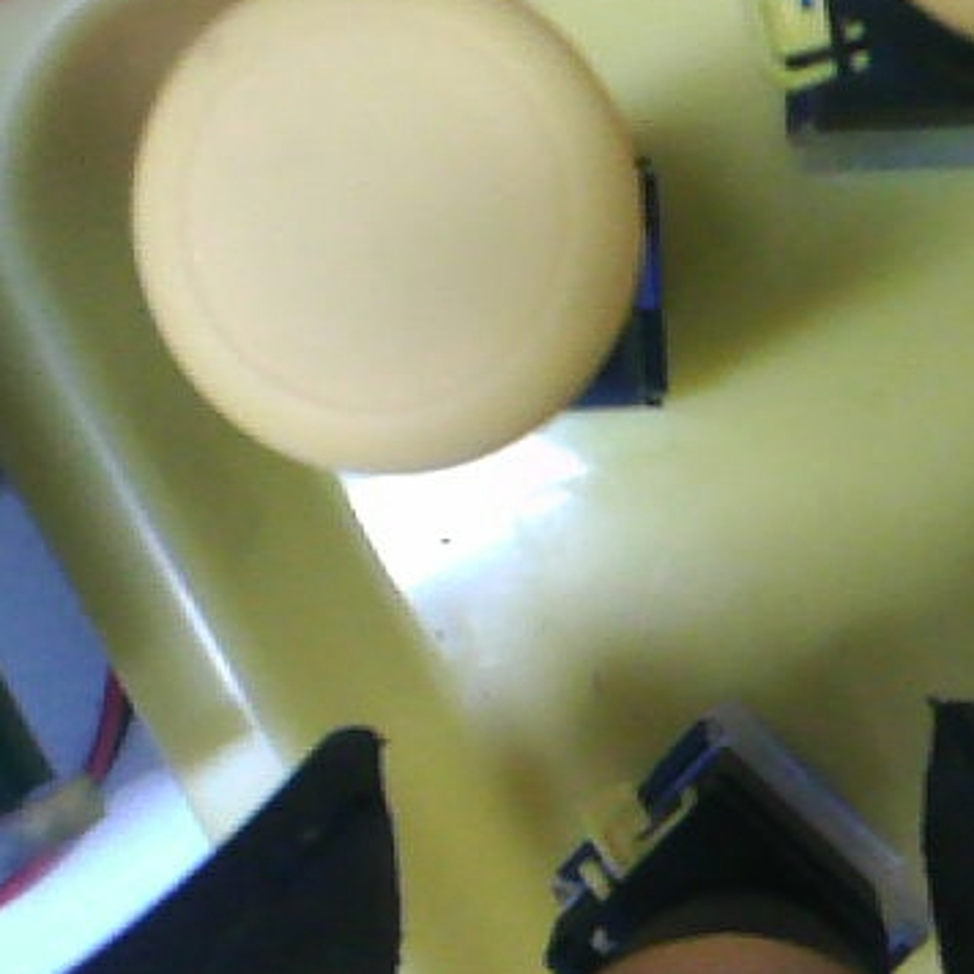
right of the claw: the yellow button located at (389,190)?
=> no
